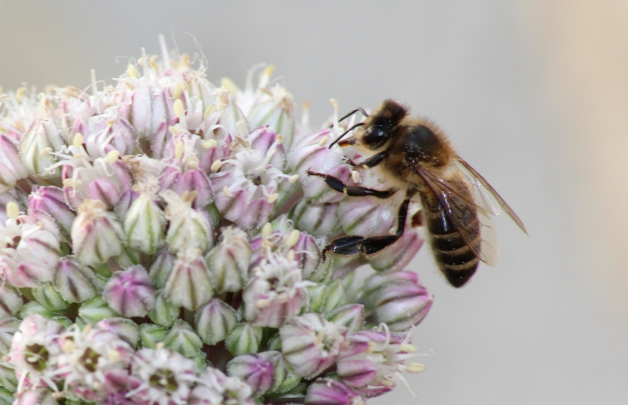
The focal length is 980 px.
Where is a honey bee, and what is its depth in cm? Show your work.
Position in the image: (432, 185)
Edges: (349, 113), (494, 264)
Apparent size = √((494 - 349)² + (264 - 113)²) = 209 px
Real size ≈ 1.4 cm
Depth = focal length · real size / apparent size = 980 · 1.4 / 209 = 6.6 cm
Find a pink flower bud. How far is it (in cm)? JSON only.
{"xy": [274, 292], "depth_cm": 5.5}
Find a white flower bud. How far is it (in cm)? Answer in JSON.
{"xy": [96, 233], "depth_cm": 5.5}
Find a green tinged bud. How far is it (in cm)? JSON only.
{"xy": [145, 224], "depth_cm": 5.6}
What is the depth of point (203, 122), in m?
0.063
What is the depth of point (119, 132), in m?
0.060
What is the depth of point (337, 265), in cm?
6.5
